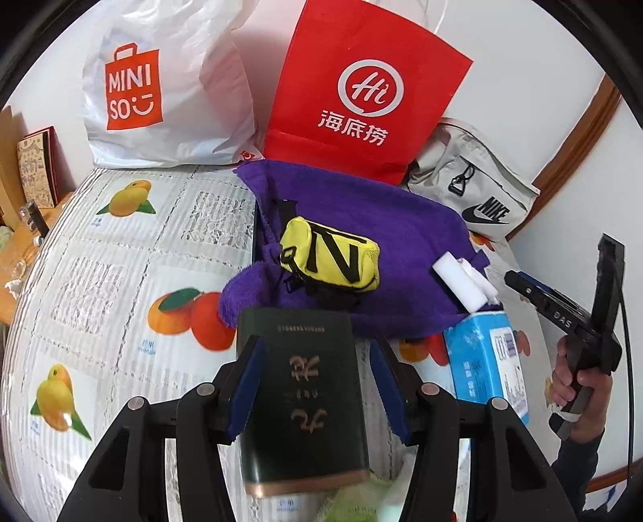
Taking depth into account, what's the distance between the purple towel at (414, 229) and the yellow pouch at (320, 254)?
approx. 19.1 cm
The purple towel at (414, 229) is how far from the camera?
approx. 35.5 cm
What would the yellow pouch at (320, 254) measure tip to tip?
approx. 10.5 cm
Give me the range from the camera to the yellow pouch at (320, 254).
approx. 24.5 cm
